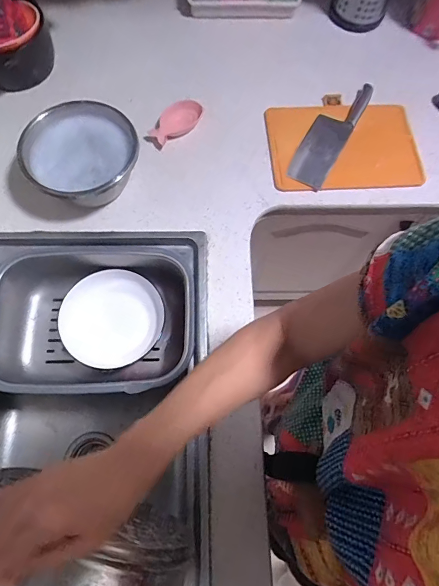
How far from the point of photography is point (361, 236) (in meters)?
0.901

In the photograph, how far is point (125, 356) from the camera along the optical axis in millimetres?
656

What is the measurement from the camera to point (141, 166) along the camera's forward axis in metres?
0.716

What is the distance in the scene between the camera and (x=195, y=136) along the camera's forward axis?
754 millimetres

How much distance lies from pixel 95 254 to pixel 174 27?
0.647 metres

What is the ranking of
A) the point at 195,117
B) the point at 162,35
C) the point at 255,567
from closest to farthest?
the point at 255,567
the point at 195,117
the point at 162,35

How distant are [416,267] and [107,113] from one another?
0.594 m

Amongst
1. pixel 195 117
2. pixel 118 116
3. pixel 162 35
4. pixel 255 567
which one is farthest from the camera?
pixel 162 35

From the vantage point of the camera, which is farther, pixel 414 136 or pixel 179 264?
pixel 414 136

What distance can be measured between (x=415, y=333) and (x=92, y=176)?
0.554m

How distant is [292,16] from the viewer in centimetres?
85.6

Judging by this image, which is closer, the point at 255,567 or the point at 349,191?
the point at 255,567

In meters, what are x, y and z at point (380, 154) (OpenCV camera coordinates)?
(0.318, -0.274, 0.741)

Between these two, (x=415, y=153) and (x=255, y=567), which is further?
(x=415, y=153)

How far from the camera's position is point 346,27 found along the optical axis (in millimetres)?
853

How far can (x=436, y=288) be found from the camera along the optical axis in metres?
0.236

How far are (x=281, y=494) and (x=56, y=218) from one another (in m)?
0.581

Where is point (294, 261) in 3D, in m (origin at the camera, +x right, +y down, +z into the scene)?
(0.207, -0.087, 1.034)

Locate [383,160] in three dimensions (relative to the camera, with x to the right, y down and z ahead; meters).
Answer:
(0.332, -0.268, 0.757)

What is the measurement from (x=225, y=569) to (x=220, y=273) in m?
0.434

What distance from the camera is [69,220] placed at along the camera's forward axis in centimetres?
68.3

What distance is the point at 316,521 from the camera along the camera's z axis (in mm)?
424

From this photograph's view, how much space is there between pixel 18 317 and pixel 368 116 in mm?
760
